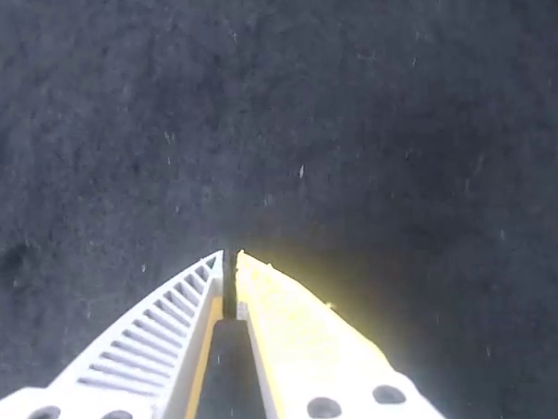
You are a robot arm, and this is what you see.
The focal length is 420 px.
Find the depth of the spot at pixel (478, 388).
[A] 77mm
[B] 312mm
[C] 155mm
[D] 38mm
[C]
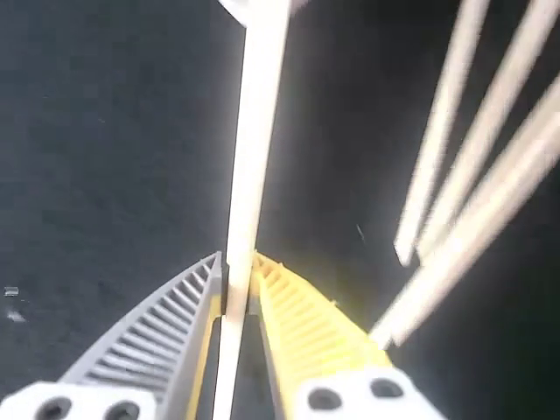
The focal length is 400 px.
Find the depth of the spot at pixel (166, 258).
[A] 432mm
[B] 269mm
[B]
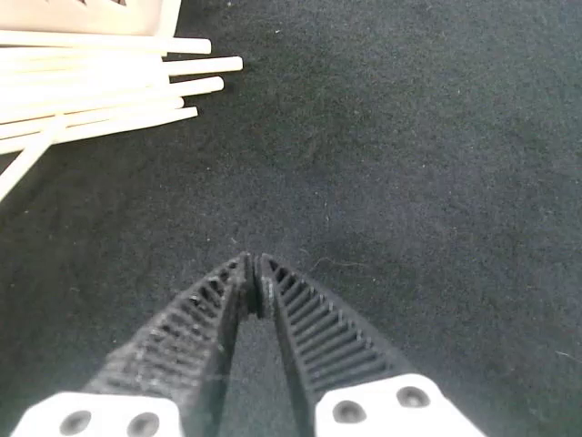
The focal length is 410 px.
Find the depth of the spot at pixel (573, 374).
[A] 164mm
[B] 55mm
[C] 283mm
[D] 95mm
[A]
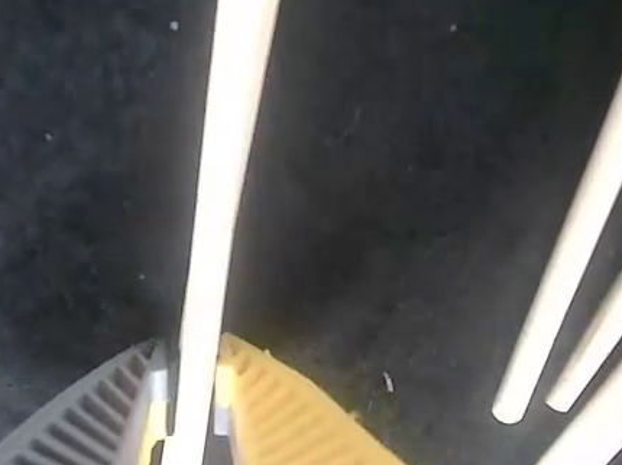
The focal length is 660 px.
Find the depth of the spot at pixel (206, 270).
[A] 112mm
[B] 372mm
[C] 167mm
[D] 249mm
[A]
